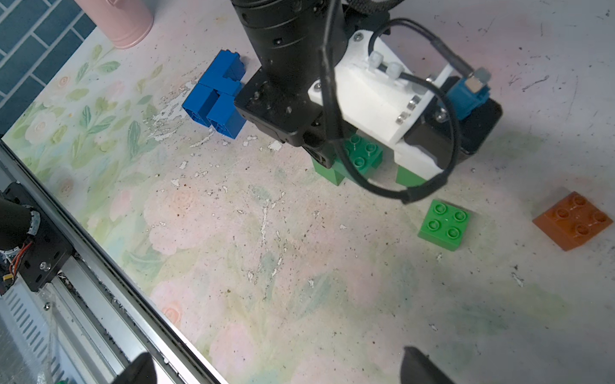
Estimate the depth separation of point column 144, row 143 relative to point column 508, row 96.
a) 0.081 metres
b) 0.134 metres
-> a
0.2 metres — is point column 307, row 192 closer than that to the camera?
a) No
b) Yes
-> a
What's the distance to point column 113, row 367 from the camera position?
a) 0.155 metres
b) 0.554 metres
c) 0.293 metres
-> c
